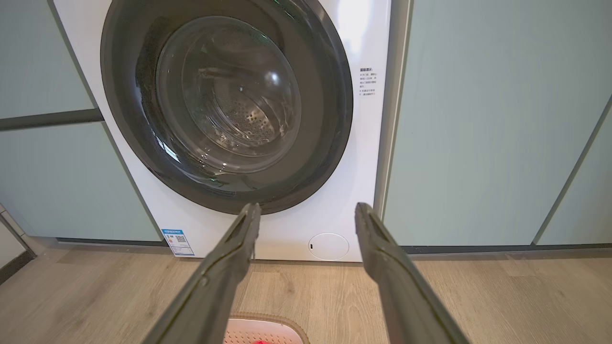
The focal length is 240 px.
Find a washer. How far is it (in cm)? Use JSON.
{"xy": [236, 82], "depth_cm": 47.7}
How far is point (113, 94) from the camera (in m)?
0.457
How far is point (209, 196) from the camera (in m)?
0.565
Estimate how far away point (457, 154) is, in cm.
51.2
